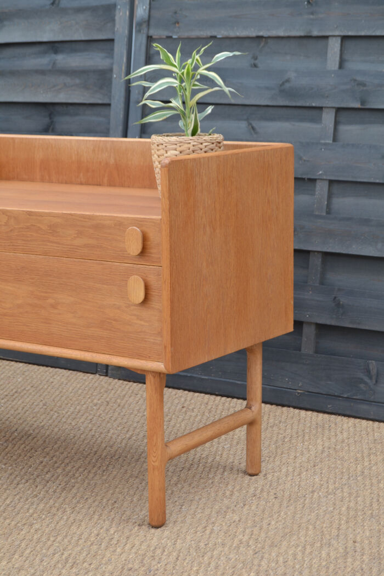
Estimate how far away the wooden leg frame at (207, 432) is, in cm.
246.7
